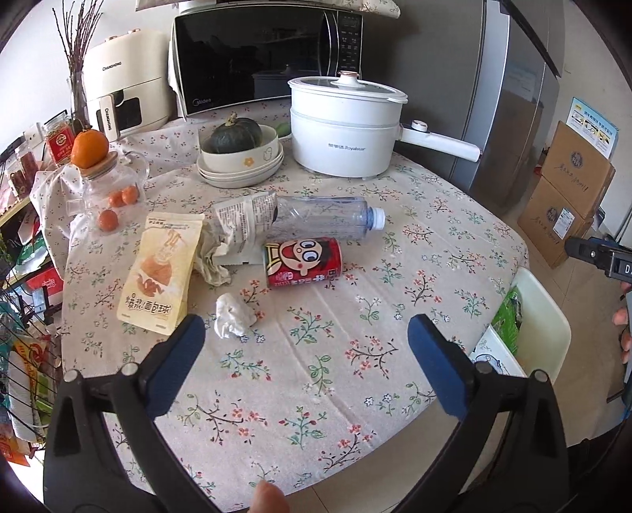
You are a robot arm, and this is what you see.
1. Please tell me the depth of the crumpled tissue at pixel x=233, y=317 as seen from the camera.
~0.22 meters.
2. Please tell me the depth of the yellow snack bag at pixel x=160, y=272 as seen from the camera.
~0.24 meters.
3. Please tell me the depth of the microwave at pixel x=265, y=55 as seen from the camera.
~0.41 meters.
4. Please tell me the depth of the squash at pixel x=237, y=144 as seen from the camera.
~0.39 meters.
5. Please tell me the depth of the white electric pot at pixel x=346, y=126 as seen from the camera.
~0.37 meters.
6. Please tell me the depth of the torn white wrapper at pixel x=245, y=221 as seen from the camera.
~0.27 meters.
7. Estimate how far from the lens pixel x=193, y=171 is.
~0.48 meters.
